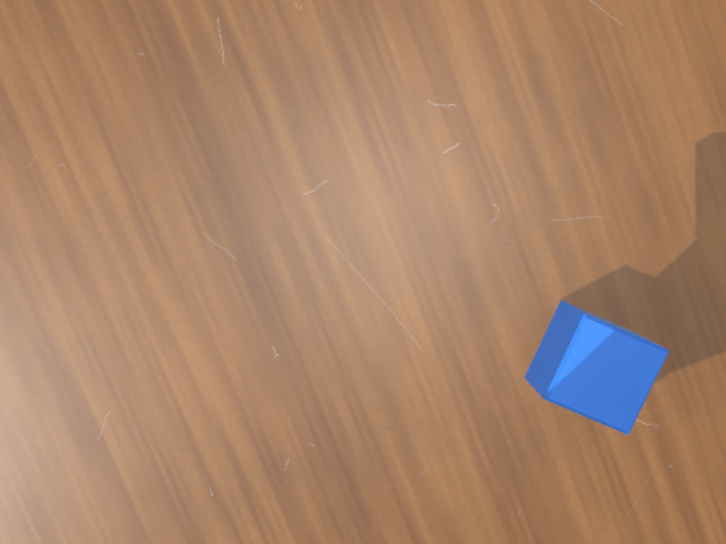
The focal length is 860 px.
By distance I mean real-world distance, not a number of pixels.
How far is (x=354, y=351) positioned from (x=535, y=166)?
0.064m

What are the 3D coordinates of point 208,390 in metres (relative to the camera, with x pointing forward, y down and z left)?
(0.216, 0.030, 0.039)

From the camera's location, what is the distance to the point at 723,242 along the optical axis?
0.709 ft

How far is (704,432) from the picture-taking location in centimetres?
22.2

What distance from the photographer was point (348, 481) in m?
0.220

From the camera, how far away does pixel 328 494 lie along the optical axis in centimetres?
22.1

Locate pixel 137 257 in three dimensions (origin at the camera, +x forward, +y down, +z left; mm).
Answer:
(212, -4, 56)

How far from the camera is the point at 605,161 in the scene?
0.213 metres

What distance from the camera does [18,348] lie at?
0.214 meters

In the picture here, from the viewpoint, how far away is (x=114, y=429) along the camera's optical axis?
217 mm

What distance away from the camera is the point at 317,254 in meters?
0.213

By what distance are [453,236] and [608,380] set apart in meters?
0.050

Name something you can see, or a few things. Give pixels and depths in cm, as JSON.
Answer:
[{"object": "cube", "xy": [595, 367], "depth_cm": 19.7}]

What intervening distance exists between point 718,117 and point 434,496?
0.118m
